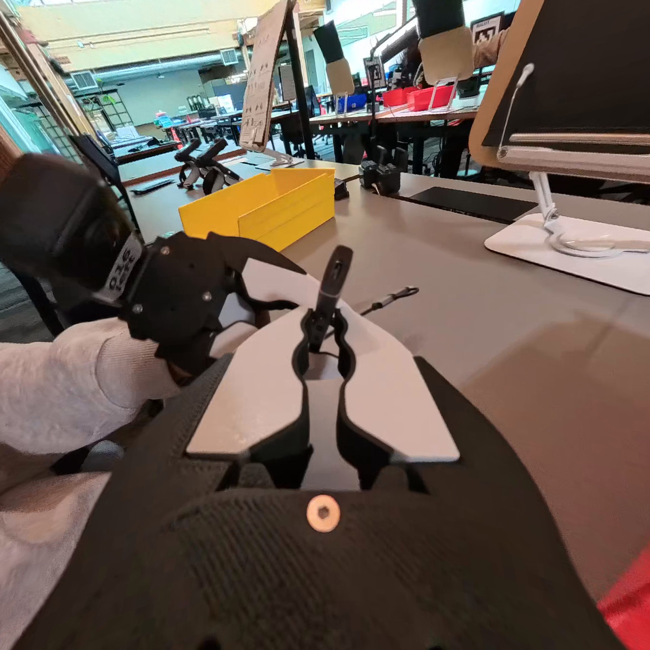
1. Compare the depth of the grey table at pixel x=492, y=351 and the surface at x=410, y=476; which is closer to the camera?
The surface at x=410, y=476.
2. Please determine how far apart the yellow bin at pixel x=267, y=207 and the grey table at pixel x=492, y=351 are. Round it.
~42 cm.
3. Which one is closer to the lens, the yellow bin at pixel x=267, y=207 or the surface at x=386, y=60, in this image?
The yellow bin at pixel x=267, y=207.
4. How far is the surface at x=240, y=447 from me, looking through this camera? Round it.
~7 cm.
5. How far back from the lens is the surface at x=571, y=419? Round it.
~23 cm.
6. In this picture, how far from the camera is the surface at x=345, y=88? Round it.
~236 cm.
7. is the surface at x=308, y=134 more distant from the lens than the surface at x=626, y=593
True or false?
True.
